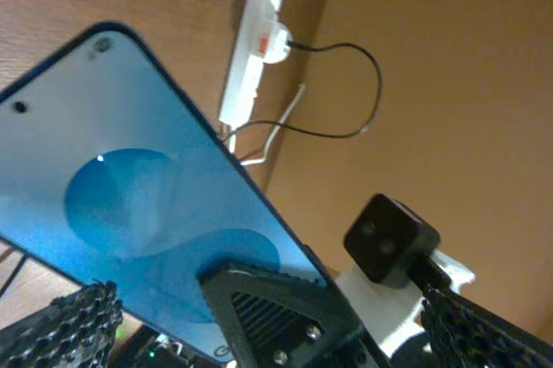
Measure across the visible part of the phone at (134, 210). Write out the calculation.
Physical span ~ 7.5 cm
Endpoints: (59, 271), (221, 142)
Span in pixels = sqrt((221 - 59)**2 + (271 - 142)**2) = 207 px
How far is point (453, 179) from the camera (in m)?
0.752
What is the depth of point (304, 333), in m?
0.166
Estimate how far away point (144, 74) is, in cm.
10.0
